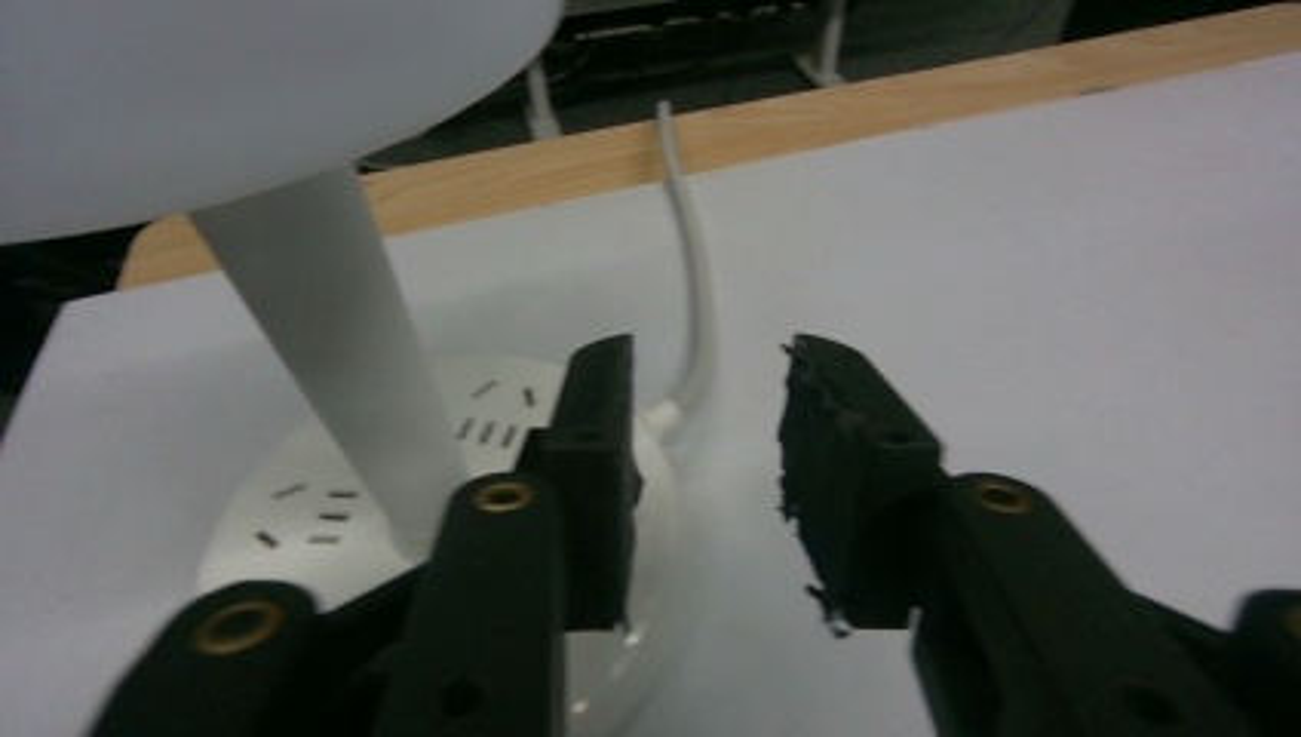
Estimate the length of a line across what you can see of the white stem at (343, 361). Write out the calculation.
Real size ≈ 2.2 cm
Edges: (301, 388), (410, 319)
Size in the image = √((410 − 301)² + (388 − 319)²) = 129 px
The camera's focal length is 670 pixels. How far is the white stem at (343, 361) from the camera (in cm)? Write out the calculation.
Depth = focal length × real size ÷ size in the image = 670 × 2.2 ÷ 129 = 11.4 cm
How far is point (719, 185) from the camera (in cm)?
31.5
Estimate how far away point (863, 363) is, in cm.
9.6
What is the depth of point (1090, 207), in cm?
29.4
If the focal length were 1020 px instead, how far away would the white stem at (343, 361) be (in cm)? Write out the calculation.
Depth = focal length × real size ÷ size in the image = 1020 × 2.2 ÷ 129 = 17.4 cm
